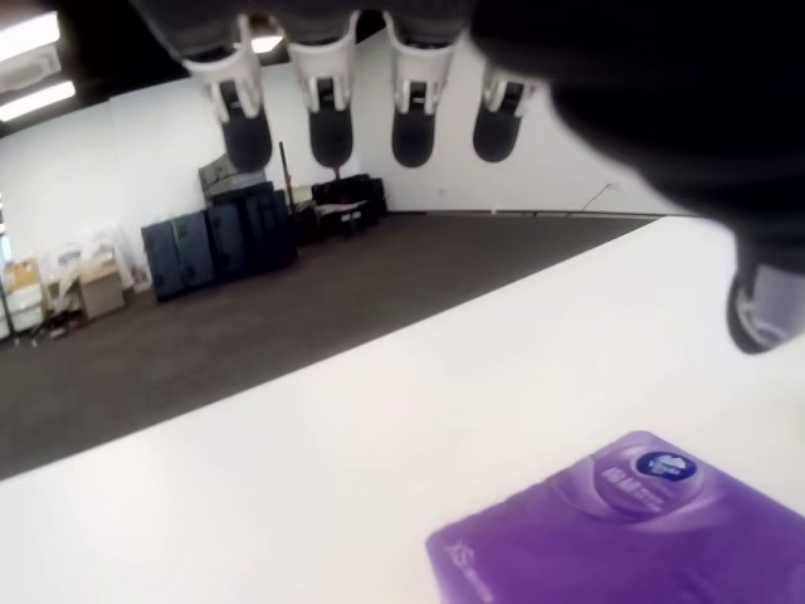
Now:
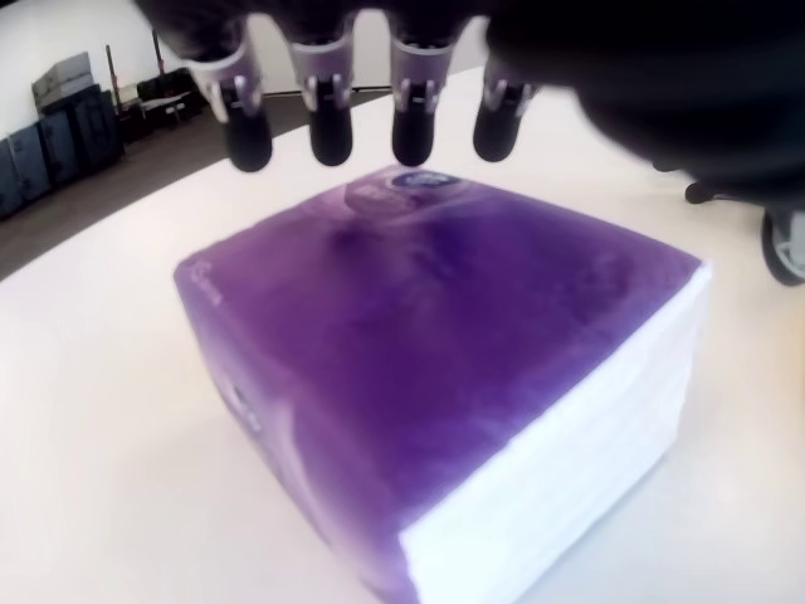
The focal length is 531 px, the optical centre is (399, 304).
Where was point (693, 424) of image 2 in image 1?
out of view
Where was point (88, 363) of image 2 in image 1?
[289, 541]
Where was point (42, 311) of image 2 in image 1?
[230, 465]
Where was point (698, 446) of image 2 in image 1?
out of view
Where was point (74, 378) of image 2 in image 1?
[273, 554]
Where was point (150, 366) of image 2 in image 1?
[358, 561]
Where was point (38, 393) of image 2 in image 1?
[230, 560]
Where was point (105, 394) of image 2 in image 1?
[308, 580]
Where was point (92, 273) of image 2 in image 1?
[287, 434]
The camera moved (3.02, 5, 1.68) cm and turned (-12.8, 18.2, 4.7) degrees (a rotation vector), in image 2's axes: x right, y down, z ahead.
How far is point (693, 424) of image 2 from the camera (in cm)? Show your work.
Same point in image 1: out of view, so can't triangulate
Depth by eye ≈ 15.9 cm
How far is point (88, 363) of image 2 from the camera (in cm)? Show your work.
Same point in image 1: (289, 541)
Lens distortion: too large to triangulate
Depth by eye ≈ 24.3 cm
